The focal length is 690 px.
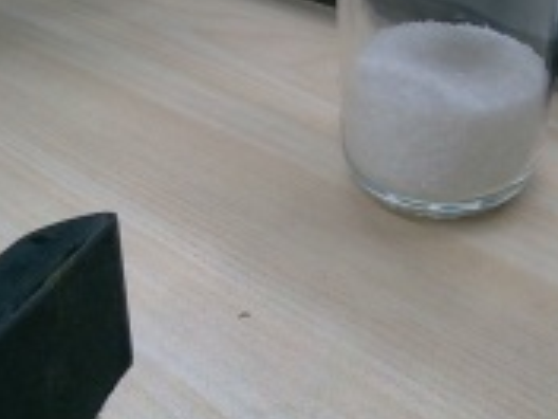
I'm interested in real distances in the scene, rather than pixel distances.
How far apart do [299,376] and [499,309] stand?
53 mm

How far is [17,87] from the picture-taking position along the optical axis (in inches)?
10.98

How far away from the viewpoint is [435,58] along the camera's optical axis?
161mm

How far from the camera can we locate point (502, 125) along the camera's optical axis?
17.3 centimetres

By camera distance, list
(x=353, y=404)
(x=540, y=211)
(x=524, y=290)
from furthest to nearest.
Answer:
(x=540, y=211) → (x=524, y=290) → (x=353, y=404)

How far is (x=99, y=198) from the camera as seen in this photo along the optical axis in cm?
21.8

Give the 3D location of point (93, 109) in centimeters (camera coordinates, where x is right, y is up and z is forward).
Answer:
(-6.7, 3.7, 26.2)

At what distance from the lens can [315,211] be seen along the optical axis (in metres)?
0.206

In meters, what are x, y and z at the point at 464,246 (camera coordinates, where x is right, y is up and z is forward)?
(0.052, -0.010, 0.188)

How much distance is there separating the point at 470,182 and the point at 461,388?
5.8 cm

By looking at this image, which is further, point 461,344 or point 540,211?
point 540,211

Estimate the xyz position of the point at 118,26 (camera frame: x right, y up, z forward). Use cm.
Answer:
(-7.1, 8.3, 32.0)

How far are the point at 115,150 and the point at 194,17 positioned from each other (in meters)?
0.111

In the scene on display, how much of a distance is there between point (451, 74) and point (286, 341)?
7.6cm

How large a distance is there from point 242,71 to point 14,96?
8.6cm

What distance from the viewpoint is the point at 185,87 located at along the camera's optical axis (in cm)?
27.1

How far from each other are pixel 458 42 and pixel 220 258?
8.5 cm

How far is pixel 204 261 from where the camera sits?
192mm

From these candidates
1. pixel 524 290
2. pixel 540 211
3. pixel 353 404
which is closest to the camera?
pixel 353 404

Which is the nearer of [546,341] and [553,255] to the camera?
[546,341]

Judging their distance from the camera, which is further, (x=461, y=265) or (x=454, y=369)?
(x=461, y=265)

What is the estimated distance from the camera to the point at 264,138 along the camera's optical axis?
239mm

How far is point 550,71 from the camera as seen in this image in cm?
17.4
